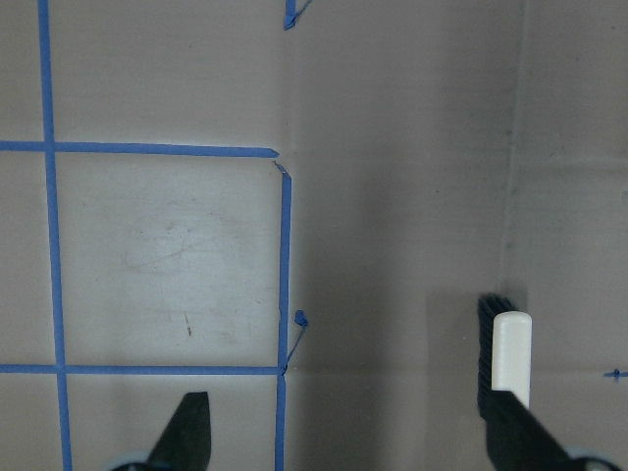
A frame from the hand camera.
How far is pixel (x=189, y=175) from me, looking through this camera, in millimeters? Tell me briefly. -> Estimated at 476 mm.
I'd like the distance from the camera to pixel (x=254, y=267). I need it in millimeters. Tell me briefly. -> Approximately 494 mm.
how far away is pixel (x=511, y=165) from the camera in this shot
I need it in millimeters. Tell me briefly. -> It's 490 mm away.
Which is nearer in depth, pixel (x=204, y=423) or pixel (x=14, y=377)? Tell me briefly. -> Pixel (x=204, y=423) is closer to the camera.
